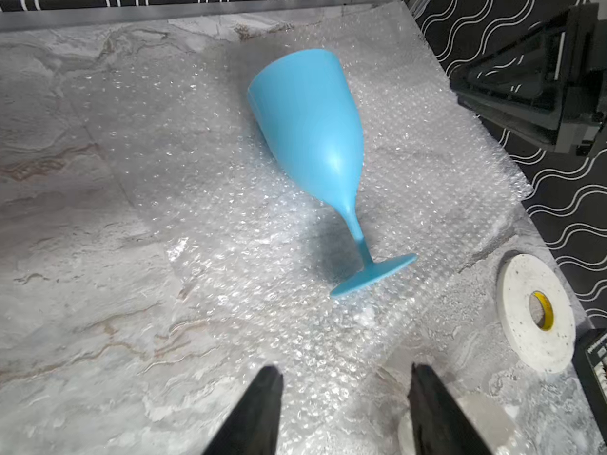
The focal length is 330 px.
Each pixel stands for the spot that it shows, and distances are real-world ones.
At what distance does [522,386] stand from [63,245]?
41.8 centimetres

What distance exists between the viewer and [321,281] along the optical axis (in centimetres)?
28.3

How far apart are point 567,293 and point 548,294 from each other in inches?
2.22

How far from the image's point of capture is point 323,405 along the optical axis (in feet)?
0.844

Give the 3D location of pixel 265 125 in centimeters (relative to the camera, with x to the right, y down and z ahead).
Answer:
(-2.7, -7.5, 25.5)

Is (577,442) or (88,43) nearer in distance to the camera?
(88,43)

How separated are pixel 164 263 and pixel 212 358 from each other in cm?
7.0

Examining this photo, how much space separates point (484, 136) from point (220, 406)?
0.429 m

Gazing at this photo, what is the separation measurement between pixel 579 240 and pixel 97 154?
55.9 centimetres

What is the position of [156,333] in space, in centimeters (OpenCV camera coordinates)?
(-9.3, 6.4, 23.5)

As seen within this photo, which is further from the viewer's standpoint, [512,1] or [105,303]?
[512,1]

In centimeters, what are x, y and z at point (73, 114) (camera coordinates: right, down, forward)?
(-16.1, -7.7, 25.4)

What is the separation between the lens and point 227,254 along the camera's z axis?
0.864 feet

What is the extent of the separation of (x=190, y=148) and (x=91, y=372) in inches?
6.08

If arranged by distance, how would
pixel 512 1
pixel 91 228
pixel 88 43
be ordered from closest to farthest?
1. pixel 91 228
2. pixel 88 43
3. pixel 512 1

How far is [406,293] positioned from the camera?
30.8 cm

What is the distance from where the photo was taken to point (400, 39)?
0.415m

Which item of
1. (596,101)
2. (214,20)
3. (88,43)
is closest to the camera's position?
(596,101)

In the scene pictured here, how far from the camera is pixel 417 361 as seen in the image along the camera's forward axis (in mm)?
293

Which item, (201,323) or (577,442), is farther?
(577,442)

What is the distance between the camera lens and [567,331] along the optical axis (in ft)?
1.172

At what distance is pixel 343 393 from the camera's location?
0.264 m

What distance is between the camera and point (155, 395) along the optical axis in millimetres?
227
